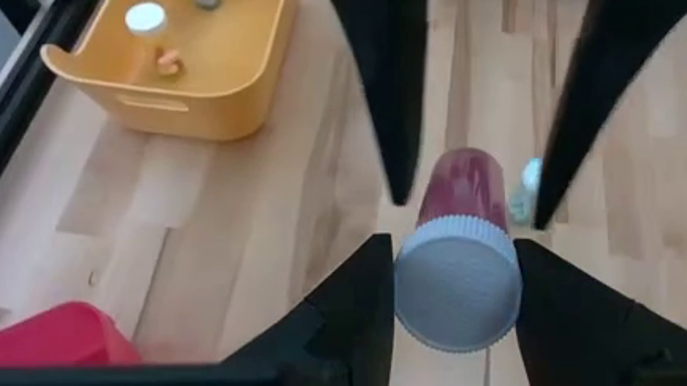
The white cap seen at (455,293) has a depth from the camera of 3.8 inches.
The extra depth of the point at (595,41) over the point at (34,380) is 2.7 inches.
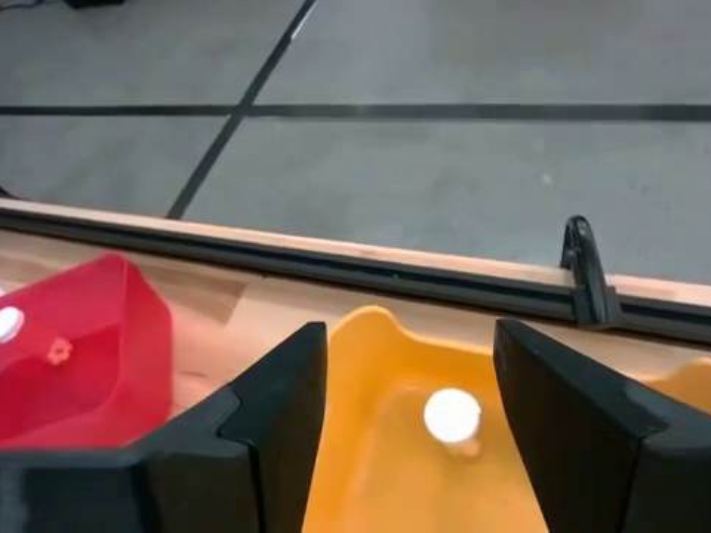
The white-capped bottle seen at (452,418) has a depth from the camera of 9.2 inches.
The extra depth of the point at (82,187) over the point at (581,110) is 22.9 inches.
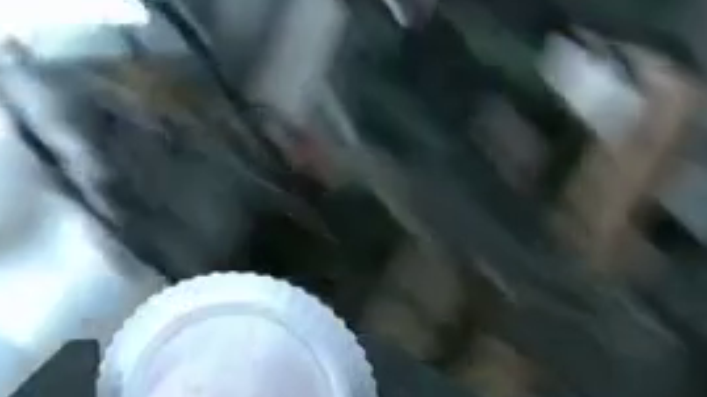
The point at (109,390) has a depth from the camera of 3.6 inches.
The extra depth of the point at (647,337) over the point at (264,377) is 22.9 inches.
